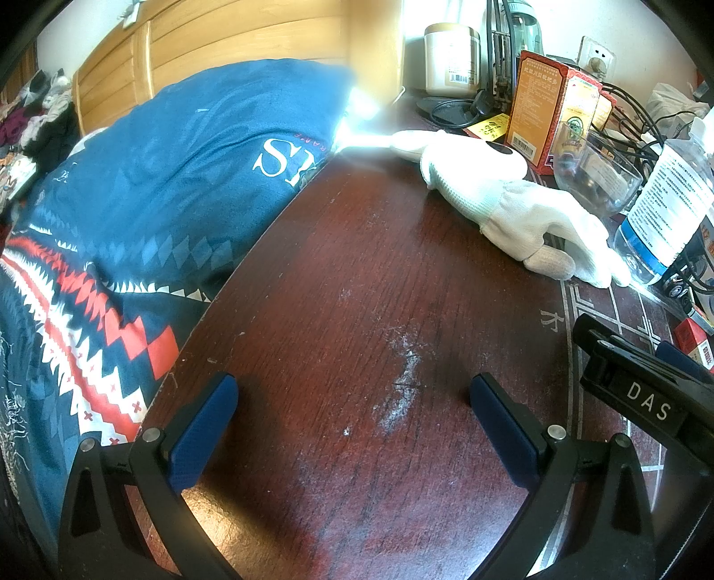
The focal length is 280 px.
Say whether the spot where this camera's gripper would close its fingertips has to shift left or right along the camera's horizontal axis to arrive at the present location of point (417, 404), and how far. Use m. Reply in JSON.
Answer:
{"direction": "right", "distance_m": 0.024}

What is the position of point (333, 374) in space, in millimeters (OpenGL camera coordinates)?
(-9, -31, -108)

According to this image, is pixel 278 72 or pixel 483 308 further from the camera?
pixel 278 72

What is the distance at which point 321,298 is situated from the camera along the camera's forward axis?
128mm

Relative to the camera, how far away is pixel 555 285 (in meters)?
0.130

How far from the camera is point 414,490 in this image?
0.262ft

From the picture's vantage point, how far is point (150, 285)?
17.5 cm

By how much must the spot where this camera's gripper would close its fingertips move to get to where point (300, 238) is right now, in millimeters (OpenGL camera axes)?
(-31, 68, -21)

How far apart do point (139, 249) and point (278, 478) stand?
0.217 meters

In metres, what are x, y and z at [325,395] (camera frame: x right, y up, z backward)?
(-0.012, -0.038, -0.103)

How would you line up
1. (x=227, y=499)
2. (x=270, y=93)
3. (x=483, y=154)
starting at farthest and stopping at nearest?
(x=270, y=93) > (x=483, y=154) > (x=227, y=499)

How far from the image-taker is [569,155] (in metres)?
0.172

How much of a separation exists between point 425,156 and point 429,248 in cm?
6.4

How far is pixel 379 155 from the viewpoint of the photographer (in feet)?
0.676

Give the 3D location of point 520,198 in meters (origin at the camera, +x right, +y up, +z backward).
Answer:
(0.093, 0.055, -0.128)

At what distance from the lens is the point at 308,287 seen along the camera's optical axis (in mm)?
132

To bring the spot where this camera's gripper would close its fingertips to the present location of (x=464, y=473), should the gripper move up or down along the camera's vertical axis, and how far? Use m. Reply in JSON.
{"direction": "down", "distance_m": 0.031}

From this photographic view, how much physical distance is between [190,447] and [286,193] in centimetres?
19.1

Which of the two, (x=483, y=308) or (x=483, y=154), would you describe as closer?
(x=483, y=308)

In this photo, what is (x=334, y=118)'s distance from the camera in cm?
24.1

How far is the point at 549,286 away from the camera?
13.0 cm

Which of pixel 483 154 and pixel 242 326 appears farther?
pixel 483 154

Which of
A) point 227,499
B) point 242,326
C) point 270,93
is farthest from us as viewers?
point 270,93

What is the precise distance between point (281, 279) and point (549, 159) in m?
0.282

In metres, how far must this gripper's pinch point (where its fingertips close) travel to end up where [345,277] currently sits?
0.045

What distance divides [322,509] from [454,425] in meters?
0.059

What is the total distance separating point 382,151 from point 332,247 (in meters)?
0.121
